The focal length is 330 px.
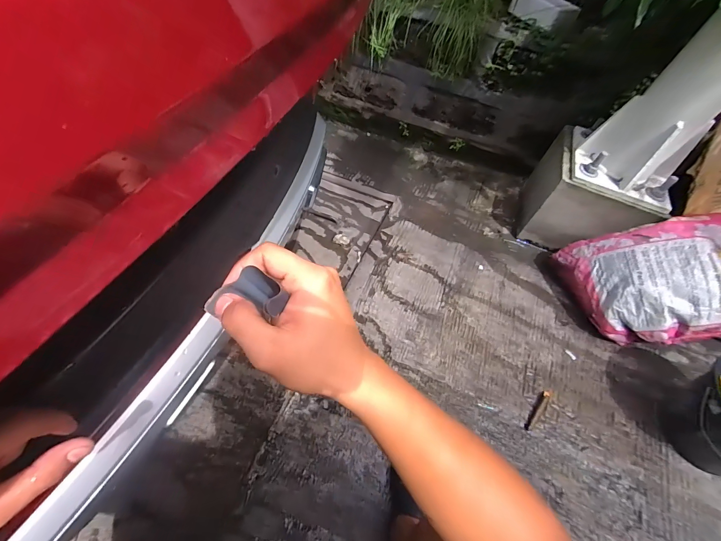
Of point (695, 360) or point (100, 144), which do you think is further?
point (695, 360)

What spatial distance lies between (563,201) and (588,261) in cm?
21.4

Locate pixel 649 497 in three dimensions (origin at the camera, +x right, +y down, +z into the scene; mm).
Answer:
(705, 555, 807)

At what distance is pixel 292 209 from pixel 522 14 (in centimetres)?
114.9

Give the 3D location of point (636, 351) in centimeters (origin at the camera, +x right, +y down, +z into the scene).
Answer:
(81.9, 23.9, 98.0)

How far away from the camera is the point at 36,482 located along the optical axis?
239 millimetres

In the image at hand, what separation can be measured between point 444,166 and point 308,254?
76.9 cm

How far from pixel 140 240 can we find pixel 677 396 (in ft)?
4.400

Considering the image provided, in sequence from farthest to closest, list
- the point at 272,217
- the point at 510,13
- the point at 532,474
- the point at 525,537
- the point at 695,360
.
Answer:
the point at 510,13, the point at 695,360, the point at 532,474, the point at 272,217, the point at 525,537

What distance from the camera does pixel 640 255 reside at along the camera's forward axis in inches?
37.85

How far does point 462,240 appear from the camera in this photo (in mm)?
1289

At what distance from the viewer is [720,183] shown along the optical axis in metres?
1.096

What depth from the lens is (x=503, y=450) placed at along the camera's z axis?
0.859 meters

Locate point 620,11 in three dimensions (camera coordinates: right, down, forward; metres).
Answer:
(0.795, -0.791, 1.011)

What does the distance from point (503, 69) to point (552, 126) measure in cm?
29.5

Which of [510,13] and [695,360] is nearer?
[695,360]

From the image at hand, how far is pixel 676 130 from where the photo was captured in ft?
2.919

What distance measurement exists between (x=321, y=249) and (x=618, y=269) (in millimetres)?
943

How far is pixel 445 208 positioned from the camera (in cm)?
135.1

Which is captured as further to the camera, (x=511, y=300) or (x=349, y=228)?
(x=349, y=228)

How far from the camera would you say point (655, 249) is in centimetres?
94.8

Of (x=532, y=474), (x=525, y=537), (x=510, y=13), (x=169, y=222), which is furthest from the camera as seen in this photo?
(x=510, y=13)

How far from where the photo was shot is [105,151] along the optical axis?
0.143 m
